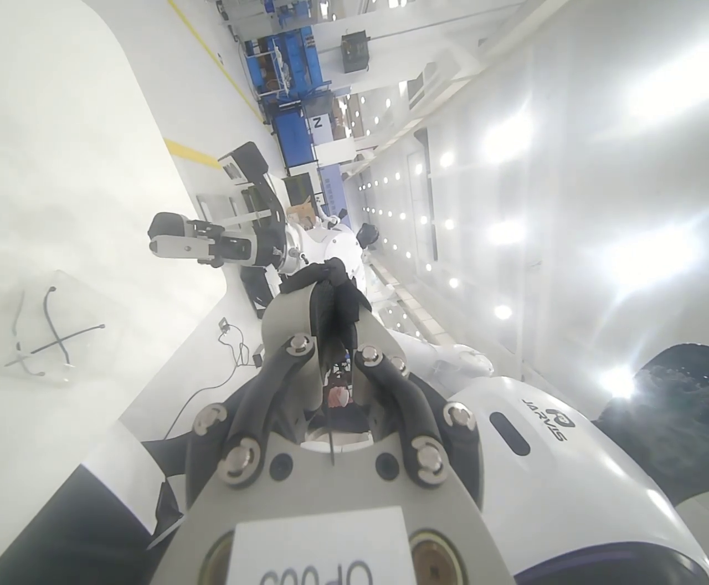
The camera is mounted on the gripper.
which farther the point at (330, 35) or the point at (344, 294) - The point at (330, 35)
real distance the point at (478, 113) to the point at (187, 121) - 4.6 metres
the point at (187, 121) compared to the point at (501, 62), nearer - The point at (187, 121)
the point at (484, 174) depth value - 4.4 metres
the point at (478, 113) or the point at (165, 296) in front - The point at (165, 296)
